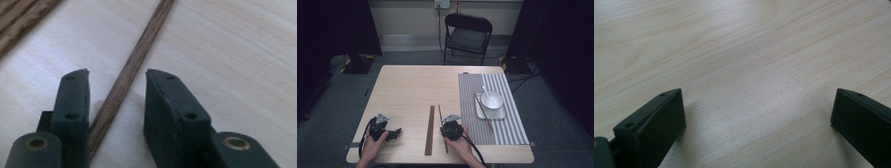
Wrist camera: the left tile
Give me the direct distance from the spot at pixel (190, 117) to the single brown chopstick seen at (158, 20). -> About 2.7 in apart.
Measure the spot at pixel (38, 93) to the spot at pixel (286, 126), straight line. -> I get 3.7 in.
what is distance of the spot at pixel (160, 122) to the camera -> It's 3.3 in away.
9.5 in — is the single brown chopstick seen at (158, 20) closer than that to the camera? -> yes
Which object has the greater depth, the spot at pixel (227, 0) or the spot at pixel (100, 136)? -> The spot at pixel (227, 0) is further.
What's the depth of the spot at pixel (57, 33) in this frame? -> It's about 4.9 in away.
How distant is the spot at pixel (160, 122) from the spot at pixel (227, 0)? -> It comes to 3.3 in.
